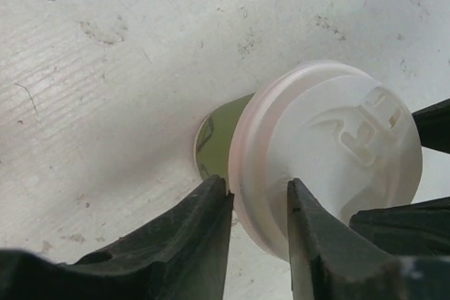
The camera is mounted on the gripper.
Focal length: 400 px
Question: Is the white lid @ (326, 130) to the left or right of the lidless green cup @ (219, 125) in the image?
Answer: right

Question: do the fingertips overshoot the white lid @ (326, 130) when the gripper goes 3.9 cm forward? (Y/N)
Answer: Y.

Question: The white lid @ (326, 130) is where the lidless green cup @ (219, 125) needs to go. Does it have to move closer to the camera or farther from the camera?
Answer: closer

